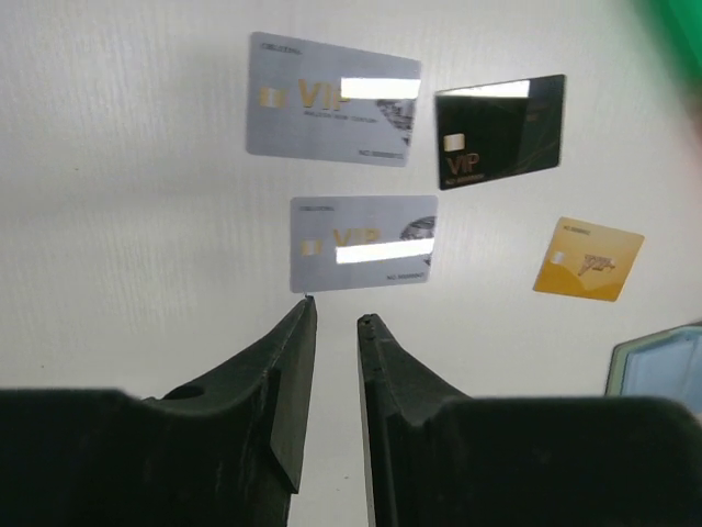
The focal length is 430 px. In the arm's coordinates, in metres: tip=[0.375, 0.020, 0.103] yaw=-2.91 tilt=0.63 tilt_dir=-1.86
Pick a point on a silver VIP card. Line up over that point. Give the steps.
Silver VIP card: pixel (330, 103)
Where the gripper would land: (284, 250)
Gap right in the image ≈ 0.027 m
Gap up in the image ≈ 0.074 m
Image right, in the arm's axes = (cos(yaw), sin(yaw)) = (cos(-2.91), sin(-2.91)) = (-0.973, -0.230)
Image up, in the arm's axes = (-sin(yaw), cos(yaw)) = (0.230, -0.973)
Move = gap right · image right + gap up · image up = 0.027 · (-0.973, -0.230) + 0.074 · (0.230, -0.973) = (-0.009, -0.078) m
New position = tip + move = (0.375, 0.020) + (-0.009, -0.078) = (0.366, -0.058) m
Length of the move = √((-0.009)² + (-0.078)²) = 0.079 m
Already lined up (within 0.02 m)? 0.079 ≥ 0.02, so no
